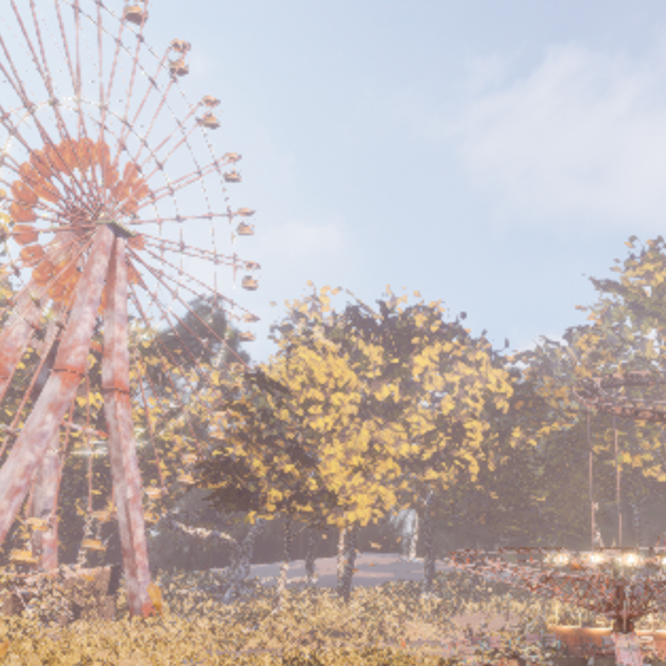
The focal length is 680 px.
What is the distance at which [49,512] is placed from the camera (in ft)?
173

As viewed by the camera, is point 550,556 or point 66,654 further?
point 550,556

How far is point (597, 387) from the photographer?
177 feet

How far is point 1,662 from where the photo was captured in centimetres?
2778

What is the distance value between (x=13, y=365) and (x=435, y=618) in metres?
35.0

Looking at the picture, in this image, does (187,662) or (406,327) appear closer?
(187,662)

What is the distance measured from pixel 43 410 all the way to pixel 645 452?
61022mm

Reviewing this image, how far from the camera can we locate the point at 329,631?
1865 inches

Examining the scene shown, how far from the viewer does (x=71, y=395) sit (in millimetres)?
46312

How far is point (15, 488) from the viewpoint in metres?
41.6

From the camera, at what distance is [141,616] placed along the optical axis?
49062 mm

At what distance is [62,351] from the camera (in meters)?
47.4

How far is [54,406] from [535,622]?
123 feet

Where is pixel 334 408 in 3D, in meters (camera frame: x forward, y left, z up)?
(49.48, -0.54, -5.52)

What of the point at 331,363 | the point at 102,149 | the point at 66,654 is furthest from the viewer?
the point at 102,149

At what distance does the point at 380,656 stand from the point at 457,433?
128 ft

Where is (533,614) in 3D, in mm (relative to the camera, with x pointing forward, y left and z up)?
(52303, -16406, -22850)

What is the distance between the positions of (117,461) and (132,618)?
1072cm

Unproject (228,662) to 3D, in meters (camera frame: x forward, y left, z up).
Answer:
(26.71, 3.68, -12.56)

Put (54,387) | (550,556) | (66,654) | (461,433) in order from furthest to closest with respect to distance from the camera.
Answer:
(461,433), (54,387), (550,556), (66,654)

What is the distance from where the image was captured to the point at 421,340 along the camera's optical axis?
220ft

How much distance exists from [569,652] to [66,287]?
4227 cm

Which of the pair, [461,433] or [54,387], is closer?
[54,387]
